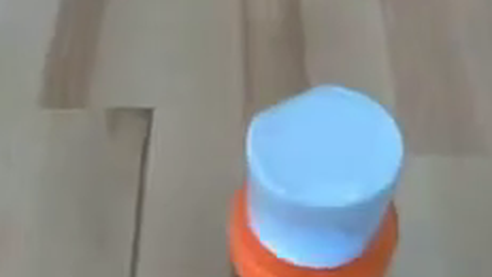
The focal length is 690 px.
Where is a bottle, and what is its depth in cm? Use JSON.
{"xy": [309, 218], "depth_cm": 11.4}
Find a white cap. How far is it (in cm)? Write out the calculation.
Location: (324, 141)
Edge pixels: (325, 86), (325, 267)
Size in the image = 267 − 86 = 181 px
Real size ≈ 3.2 cm
Distance = focal length × real size / size in the image = 690 × 3.2 / 181 = 12.2 cm
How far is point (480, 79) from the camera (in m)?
0.26
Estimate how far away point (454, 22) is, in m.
0.27
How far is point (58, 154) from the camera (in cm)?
24.2
